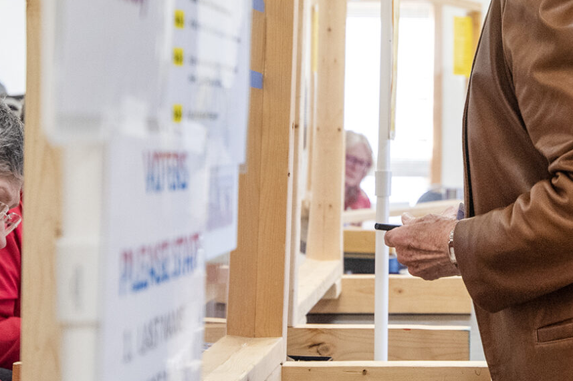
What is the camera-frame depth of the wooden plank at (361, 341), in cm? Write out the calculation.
Edge pixels: (286, 342), (468, 342)
True span parallel to the image plane ≈ 34.6 cm
Span in the image = 468 − 286 = 182 px
Focal length ≈ 1170 px
Distance = focal length × true span ÷ span in the image = 1170 × 34.6 ÷ 182 = 222.4 cm
